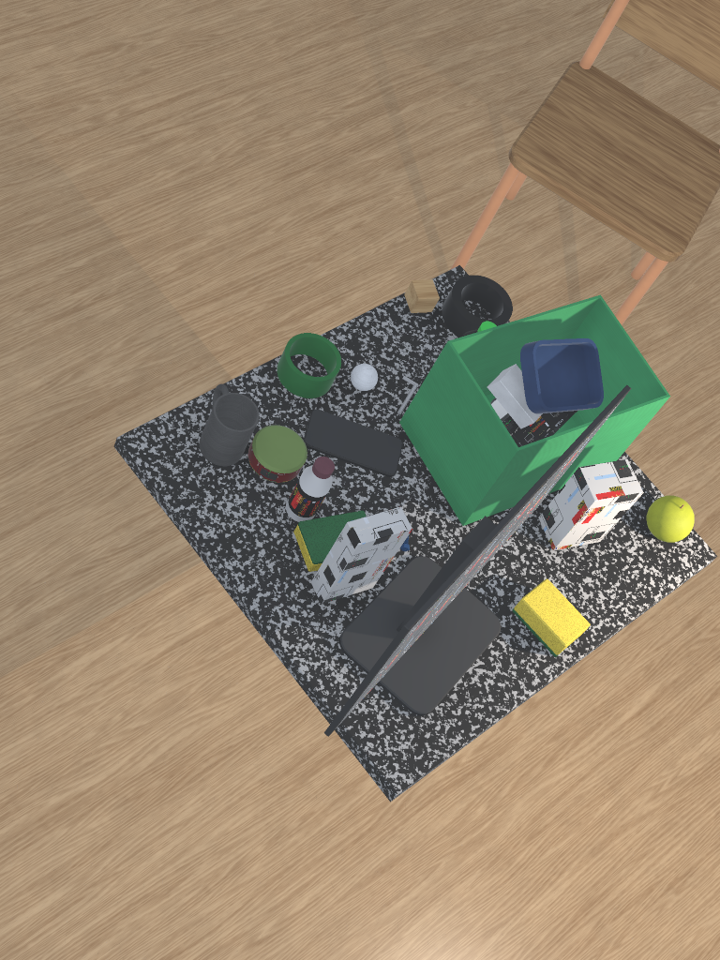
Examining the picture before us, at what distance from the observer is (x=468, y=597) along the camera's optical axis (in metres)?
2.325

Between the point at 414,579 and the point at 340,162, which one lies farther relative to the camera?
the point at 340,162

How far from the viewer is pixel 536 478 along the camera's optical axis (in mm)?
2386

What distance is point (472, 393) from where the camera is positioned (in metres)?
2.277

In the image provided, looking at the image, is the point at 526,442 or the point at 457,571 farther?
the point at 526,442

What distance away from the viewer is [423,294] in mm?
2574

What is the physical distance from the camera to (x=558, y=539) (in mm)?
2412

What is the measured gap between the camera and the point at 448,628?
2287mm

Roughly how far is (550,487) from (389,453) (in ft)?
0.962

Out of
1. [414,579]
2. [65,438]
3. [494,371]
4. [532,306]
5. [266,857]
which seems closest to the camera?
[414,579]

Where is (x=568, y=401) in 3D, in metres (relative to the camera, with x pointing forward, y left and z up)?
(2.397, -0.320, 0.120)

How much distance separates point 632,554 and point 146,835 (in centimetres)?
103.2

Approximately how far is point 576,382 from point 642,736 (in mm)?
1120

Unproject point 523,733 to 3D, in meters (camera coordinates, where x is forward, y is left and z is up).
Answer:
(3.177, -0.333, -0.516)

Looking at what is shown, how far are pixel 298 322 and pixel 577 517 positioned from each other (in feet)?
4.437

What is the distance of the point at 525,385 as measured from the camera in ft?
7.657

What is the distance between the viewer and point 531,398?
2.328m
